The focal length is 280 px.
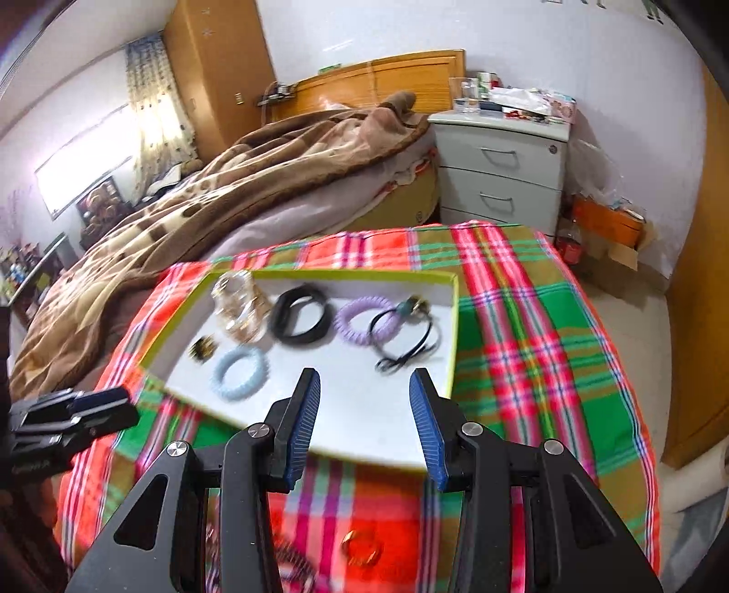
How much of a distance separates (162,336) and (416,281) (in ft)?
0.86

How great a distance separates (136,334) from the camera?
0.29 metres

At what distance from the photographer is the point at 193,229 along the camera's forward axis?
0.50 metres

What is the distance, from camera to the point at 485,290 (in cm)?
23.9

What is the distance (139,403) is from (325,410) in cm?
21.5

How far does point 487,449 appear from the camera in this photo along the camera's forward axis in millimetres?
66

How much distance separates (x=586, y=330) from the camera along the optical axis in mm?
183

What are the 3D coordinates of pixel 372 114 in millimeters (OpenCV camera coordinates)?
(30, -602, 732)

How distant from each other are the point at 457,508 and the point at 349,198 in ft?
2.04

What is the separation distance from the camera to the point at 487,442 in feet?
0.23

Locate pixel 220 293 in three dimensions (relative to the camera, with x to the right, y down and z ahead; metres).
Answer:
(-0.141, -0.013, 0.254)

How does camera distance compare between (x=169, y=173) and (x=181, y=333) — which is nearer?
(x=181, y=333)

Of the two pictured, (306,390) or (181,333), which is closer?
(306,390)

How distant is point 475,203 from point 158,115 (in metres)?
2.56

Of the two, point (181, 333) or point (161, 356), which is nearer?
point (161, 356)

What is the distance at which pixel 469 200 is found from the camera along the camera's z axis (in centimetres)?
76.4

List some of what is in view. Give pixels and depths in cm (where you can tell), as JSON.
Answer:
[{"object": "black band", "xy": [299, 319]}, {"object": "bead", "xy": [405, 337], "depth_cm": 21.9}, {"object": "blue coil tie", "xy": [239, 372]}, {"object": "small gold ring", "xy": [361, 548]}, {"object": "purple coil tie", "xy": [361, 319]}, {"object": "green-rimmed white box", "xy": [454, 329]}]

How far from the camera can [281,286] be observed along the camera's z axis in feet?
0.92
